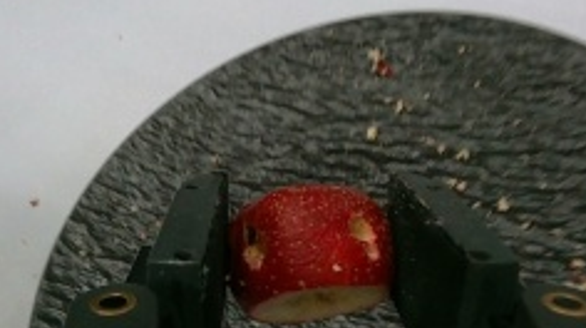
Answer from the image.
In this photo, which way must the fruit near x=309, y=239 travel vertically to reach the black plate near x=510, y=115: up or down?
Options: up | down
up
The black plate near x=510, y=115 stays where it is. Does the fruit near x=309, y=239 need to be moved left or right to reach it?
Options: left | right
right
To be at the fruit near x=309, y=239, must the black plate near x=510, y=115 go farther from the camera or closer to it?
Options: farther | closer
closer
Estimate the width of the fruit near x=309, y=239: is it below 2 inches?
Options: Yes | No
Yes
